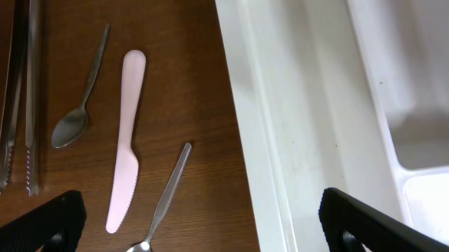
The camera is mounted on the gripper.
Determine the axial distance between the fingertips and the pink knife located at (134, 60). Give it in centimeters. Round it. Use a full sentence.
The remaining forward travel before the fingers are even with the pink knife located at (134, 60) is 17 centimeters.

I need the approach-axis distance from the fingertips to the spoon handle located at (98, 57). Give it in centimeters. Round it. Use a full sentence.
In the pointing direction, the distance still to close between the jaws and the spoon handle located at (98, 57) is 19 centimeters.

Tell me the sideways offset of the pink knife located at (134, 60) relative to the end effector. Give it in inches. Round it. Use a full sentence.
The side offset from the fingertips to the pink knife located at (134, 60) works out to 3 inches to the left.

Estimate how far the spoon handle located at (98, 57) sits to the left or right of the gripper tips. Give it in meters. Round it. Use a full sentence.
The off-center distance of the spoon handle located at (98, 57) from the gripper centerline is 0.11 meters to the left.

